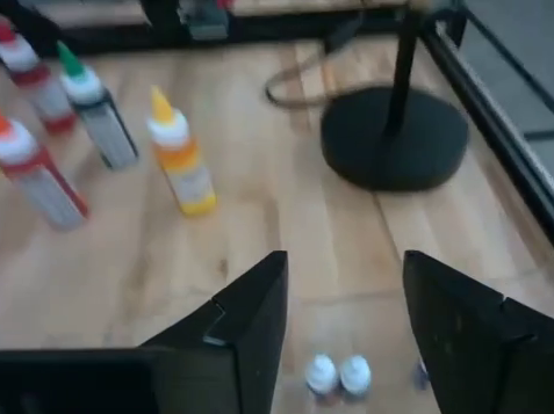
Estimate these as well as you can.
Looking at this photo, what's the depth of the red bottle near column 34, row 80? Write numbers in words. -> three hundred seventy-four millimetres
Does the extended centerline of the gripper come within 50 millimetres of the white cap near column 321, row 369? -> nope
In the direction the fingers point, how far is the yellow bottle near column 175, row 146 ahead of the jaws? Write numbers in words. -> one hundred eighty-six millimetres
Figure out if the end effector must move up or down in its own image frame to point at the red bottle near column 34, row 80. -> up
Suppose you drive the end effector forward by 100 millimetres. Would you still come up short of the white cap near column 321, row 369? -> nope
How far to the side of the end effector does the red bottle near column 34, row 80 lie? Write numbers in words. -> left by two hundred ninety-five millimetres
How far to the left or right of where the gripper is pointing is the yellow bottle near column 175, row 146? Write numbers in words. -> left by one hundred eighteen millimetres
